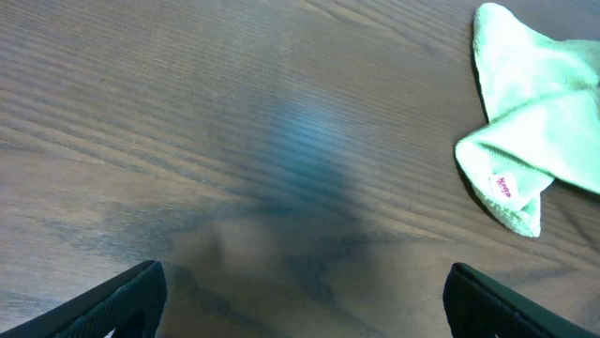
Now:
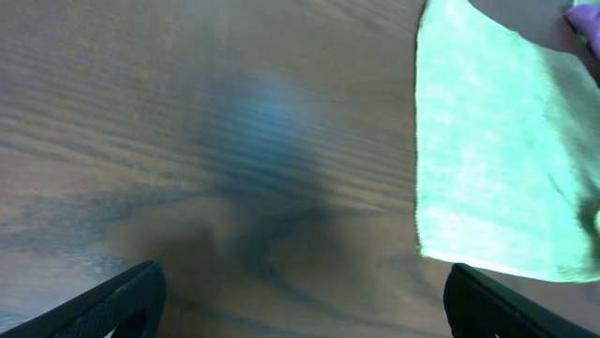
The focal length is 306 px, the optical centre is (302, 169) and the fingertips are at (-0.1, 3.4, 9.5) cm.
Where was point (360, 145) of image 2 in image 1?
[419, 170]
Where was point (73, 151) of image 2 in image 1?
[149, 164]
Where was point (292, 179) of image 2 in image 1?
[350, 201]
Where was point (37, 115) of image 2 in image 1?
[122, 129]
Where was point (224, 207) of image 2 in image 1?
[282, 225]
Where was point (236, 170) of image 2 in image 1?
[295, 189]
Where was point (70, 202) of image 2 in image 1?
[144, 211]
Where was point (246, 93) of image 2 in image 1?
[307, 113]
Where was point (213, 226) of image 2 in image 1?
[272, 244]
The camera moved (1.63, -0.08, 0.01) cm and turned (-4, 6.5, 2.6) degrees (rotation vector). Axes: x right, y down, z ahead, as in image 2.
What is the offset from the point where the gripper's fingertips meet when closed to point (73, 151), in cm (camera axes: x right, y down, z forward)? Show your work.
In image 1: (149, 164)
Lens distortion: small
Without the rotation = (149, 164) rotated by (4, -6.5, -2.6) degrees = (102, 150)
Disparity in x = 102 - 73 = 29 px
Pixels from centre = 102 - 302 = -200 px
Depth = (focal length · move right - pixels from centre · move ahead) / disparity = (306 · 1.63 - (-200) · 0.01) / 29 = (498.78 - (-2)) / 29 = 500.78 / 29 = 17.3 cm
Right of the camera ≈ -13.2 cm
Down from the camera ≈ -1.0 cm
From the fingertips = (right, down, depth) - fingertips = (-13.2, -1.0, 17.3) - (-0.1, 3.4, 9.5) = (-13.1, -4.4, 7.8) cm
Would closing now pinch that exact spot? no
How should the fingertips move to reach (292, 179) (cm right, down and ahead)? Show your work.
In image 1: (350, 201)
Lens distortion: small
Without the rotation = (350, 201) rotated by (4, -6.5, -2.6) degrees = (316, 178)
Disparity in x = 316 - 292 = 24 px
Pixels from centre = 316 - 302 = 14 px
Depth = (focal length · move right - pixels from centre · move ahead) / disparity = (306 · 1.63 - 14 · 0.01) / 24 = (498.78 - 0.14) / 24 = 498.64 / 24 = 20.8 cm
Right of the camera = (x - centre x) · depth / focal length = (292 - 302) · 20.8 / 306 = -0.7 cm
Down from the camera = (y - centre y) · depth / focal length = (179 - 169) · 20.8 / 306 = 0.7 cm
From the fingertips = (right, down, depth) - fingertips = (-0.7, 0.7, 20.8) - (-0.1, 3.4, 9.5) = (-0.6, -2.7, 11.3) cm
Would closing now pinch that exact spot? no
